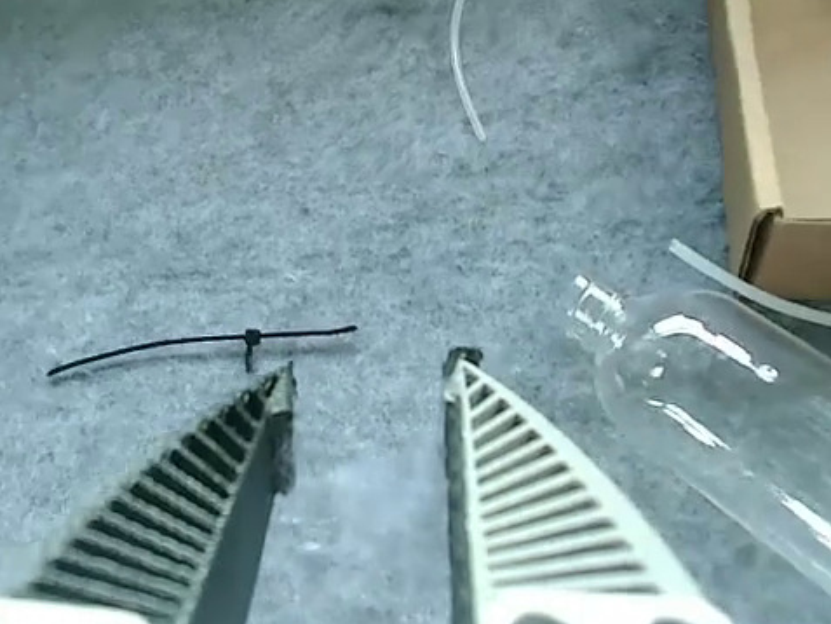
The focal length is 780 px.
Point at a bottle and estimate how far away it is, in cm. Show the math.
Position in the image: (763, 424)
Edge pixels: (699, 489), (808, 345)
Span in the image = √((808 - 699)² + (489 - 345)²) = 181 px
Actual span ≈ 4.8 cm
Depth = focal length · actual span / span in the image = 780 · 4.8 / 181 = 20.7 cm
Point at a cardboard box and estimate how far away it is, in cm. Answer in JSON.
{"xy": [795, 49], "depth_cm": 24.4}
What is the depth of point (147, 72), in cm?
33.4
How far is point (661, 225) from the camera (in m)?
0.231
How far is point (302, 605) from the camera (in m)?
0.211
